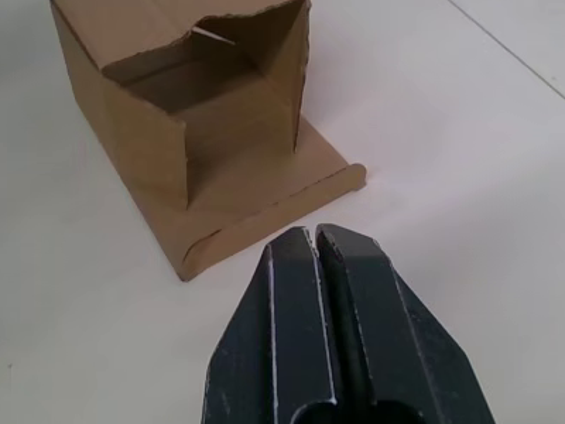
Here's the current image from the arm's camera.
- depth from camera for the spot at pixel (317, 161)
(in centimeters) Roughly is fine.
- 28 cm
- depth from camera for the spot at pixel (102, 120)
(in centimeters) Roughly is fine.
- 26 cm
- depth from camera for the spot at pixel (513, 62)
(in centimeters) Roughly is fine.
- 33 cm
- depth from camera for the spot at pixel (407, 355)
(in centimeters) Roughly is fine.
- 6 cm
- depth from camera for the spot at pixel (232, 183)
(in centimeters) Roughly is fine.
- 27 cm
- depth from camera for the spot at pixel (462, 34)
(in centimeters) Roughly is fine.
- 35 cm
